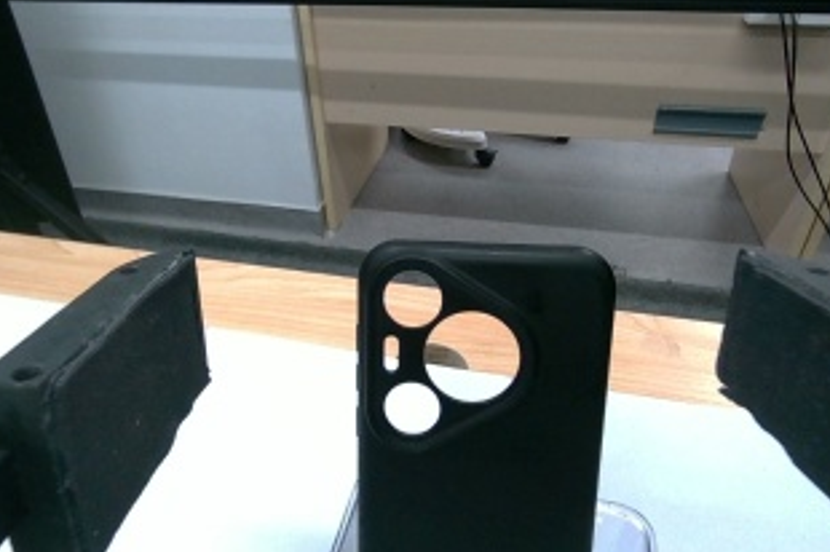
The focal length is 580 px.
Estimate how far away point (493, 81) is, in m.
1.31
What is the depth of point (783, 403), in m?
0.08
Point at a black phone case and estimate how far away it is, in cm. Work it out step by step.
Pixel: (477, 486)
Edges: (360, 399), (603, 399)
Apparent size = 603 − 360 = 243 px
Real size ≈ 7.4 cm
Depth = focal length × real size ÷ apparent size = 580 × 7.4 ÷ 243 = 17.7 cm
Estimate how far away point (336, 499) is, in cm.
27.8
